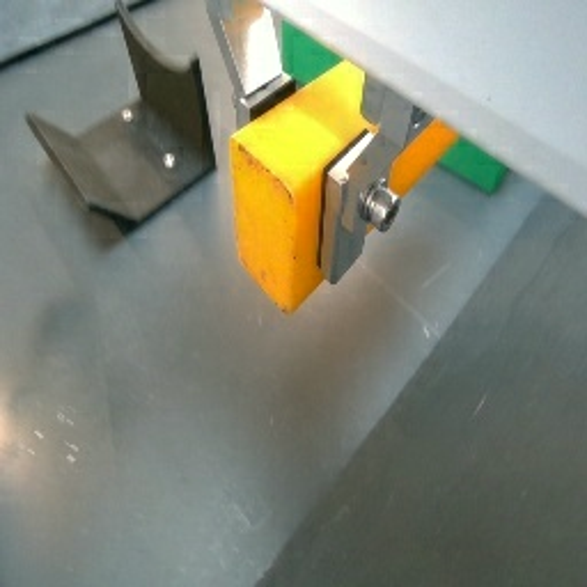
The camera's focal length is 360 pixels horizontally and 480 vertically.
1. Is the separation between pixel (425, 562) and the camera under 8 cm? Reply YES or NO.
NO
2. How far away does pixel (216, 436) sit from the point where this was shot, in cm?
20.2 cm
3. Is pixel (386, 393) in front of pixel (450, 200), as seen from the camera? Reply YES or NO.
YES
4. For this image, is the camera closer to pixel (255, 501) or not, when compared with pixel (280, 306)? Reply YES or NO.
NO
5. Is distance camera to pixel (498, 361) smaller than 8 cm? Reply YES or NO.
NO
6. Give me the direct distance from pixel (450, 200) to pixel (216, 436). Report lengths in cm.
22.2 cm
